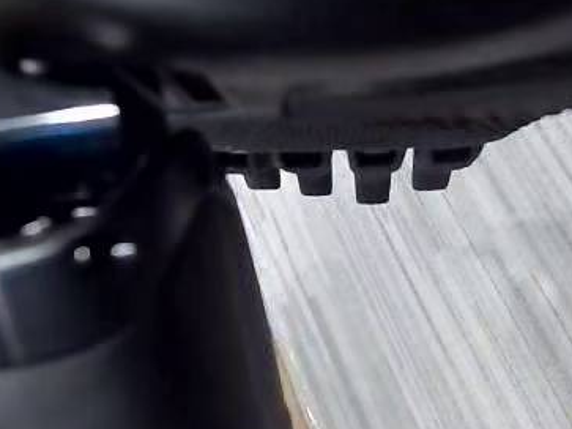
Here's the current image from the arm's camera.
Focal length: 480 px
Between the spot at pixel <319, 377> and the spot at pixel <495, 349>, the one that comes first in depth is the spot at pixel <495, 349>.
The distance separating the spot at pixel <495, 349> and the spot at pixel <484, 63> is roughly 87.2 cm.
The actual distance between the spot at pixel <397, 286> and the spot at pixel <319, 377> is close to 37.8 cm.
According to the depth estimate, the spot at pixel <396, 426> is 102.1 cm from the camera.
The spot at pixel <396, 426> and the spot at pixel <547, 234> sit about 55.1 cm from each other.
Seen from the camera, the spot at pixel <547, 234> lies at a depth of 72.3 cm.
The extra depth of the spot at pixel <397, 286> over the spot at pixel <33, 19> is 89.5 cm.
